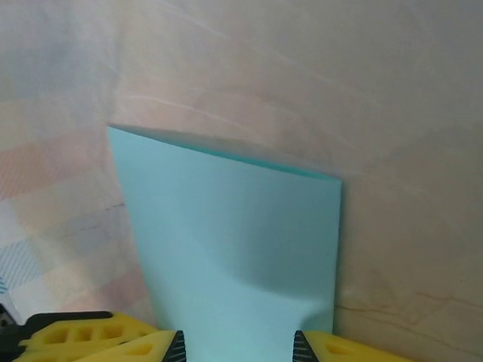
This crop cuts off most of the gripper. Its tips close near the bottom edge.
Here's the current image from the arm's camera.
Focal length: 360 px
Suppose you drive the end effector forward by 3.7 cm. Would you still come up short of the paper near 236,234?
No
